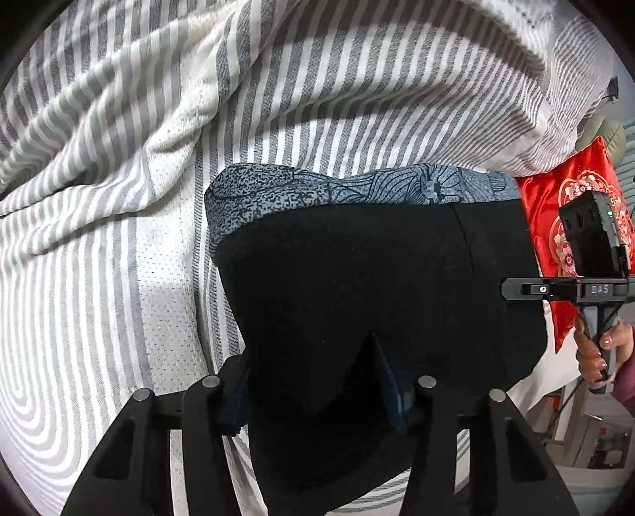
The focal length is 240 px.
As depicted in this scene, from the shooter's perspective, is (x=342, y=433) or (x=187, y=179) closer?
(x=342, y=433)

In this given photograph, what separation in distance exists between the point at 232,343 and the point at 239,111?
17.4 centimetres

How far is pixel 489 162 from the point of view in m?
0.30

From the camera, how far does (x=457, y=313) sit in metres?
0.13

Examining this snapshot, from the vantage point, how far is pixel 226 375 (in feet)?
0.26

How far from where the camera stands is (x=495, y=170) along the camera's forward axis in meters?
0.33

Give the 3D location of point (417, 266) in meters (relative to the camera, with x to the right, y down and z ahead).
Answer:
(0.054, -0.002, 0.130)

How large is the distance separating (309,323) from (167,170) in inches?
5.89

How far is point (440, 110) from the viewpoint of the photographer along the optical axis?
185 mm

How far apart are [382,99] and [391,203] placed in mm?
106

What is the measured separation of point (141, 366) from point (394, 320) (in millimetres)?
168

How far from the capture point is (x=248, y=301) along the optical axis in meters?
0.10

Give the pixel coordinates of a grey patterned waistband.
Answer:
[377,190]

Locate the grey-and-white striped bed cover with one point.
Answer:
(99,278)

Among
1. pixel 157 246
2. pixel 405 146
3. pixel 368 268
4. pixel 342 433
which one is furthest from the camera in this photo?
pixel 405 146

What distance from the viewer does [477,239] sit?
14.7 centimetres

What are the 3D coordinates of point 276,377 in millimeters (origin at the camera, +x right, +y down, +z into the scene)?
(-19, 47, 98)

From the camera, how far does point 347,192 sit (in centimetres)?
13.6

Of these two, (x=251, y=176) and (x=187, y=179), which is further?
(x=187, y=179)
